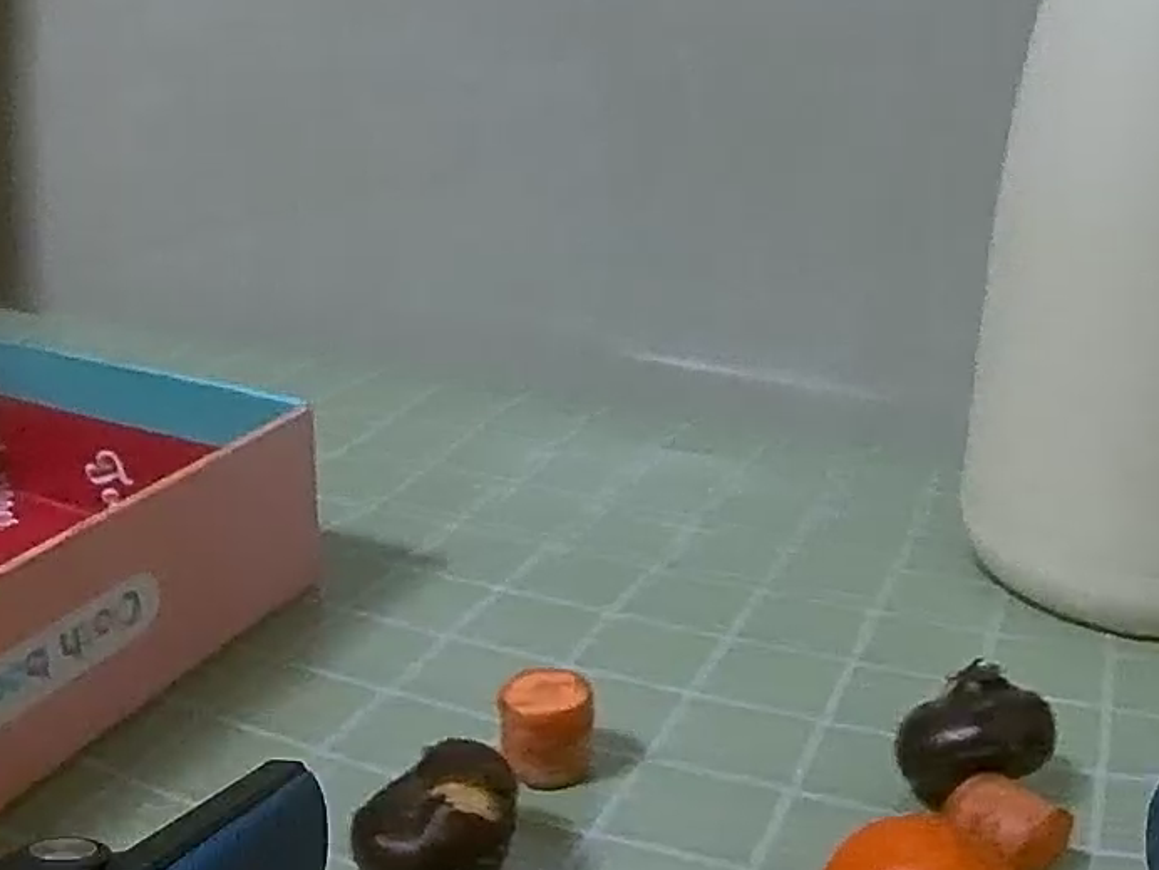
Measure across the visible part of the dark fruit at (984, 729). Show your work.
True size ≈ 3.5 cm
Opposite edges: (913, 788), (1032, 691)
Size in pixels = √((1032 − 913)² + (788 − 691)²) = 154 px
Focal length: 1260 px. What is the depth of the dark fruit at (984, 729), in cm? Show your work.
Distance from the camera = focal length × true size / size in pixels = 1260 × 3.5 / 154 = 28.6 cm
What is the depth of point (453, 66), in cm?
56.2
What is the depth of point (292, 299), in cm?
63.1
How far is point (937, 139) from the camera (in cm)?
49.9
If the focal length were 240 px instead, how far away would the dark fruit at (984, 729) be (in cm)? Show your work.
Distance from the camera = focal length × true size / size in pixels = 240 × 3.5 / 154 = 5.5 cm
